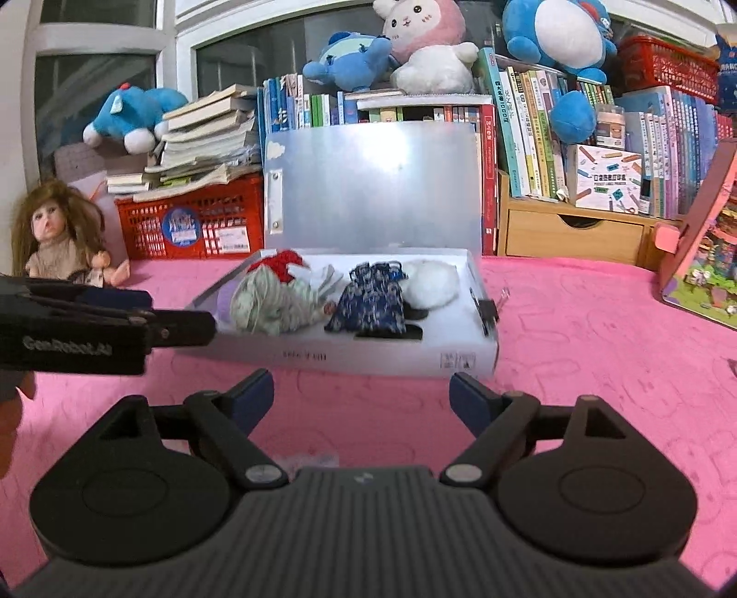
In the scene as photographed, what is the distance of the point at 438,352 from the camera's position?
0.250 meters

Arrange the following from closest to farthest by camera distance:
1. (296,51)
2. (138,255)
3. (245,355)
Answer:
(245,355), (138,255), (296,51)

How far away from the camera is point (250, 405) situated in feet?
0.335

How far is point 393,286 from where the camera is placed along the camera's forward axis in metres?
0.331

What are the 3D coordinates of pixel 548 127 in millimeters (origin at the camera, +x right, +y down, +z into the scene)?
(292, -265, 443)

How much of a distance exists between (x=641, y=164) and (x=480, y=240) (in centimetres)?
30.8

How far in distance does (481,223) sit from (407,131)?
172 millimetres

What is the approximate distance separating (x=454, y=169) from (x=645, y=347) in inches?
13.57

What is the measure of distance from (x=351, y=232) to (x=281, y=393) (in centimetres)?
29.2

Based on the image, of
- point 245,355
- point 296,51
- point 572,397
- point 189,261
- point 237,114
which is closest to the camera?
point 572,397

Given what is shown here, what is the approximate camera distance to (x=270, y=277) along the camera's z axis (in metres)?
0.294

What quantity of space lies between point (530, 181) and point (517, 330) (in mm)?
301

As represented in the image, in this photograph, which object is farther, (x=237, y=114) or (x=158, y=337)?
(x=237, y=114)

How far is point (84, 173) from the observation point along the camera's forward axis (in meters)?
0.503

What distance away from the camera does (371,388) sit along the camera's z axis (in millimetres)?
256

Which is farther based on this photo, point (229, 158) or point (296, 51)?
point (296, 51)

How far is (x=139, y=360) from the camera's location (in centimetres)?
10.8

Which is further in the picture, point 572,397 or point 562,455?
point 572,397

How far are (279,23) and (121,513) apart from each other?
930 millimetres

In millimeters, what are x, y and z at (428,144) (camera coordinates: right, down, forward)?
(91, -217, 461)

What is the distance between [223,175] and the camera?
1.391 ft

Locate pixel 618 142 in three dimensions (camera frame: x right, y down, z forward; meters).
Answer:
(0.381, -0.228, 0.375)

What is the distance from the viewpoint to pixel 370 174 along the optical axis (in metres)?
0.478
